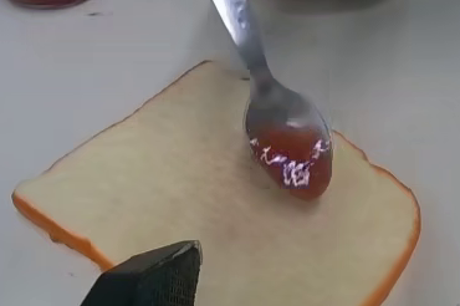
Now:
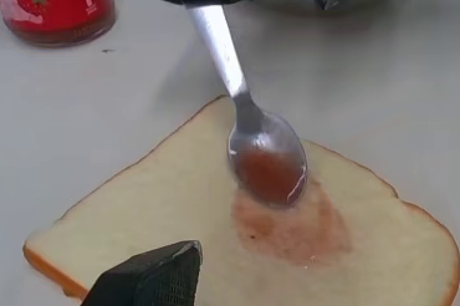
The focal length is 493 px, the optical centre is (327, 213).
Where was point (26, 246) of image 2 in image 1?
[15, 194]
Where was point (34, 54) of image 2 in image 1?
[22, 14]
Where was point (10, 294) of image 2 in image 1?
[0, 237]
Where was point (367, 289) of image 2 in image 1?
[332, 242]
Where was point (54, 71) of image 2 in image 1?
[42, 32]
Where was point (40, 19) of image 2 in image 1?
out of view
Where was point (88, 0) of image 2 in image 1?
out of view
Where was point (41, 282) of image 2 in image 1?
[29, 228]
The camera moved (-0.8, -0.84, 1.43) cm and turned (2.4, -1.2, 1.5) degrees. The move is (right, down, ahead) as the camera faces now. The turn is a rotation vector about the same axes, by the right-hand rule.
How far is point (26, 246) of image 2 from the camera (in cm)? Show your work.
Same point in image 1: (15, 194)
Lens distortion: too large to triangulate
Depth: about 18.2 cm
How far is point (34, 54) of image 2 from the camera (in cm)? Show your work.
Same point in image 1: (22, 14)
Lens distortion: too large to triangulate
Depth: about 26.2 cm
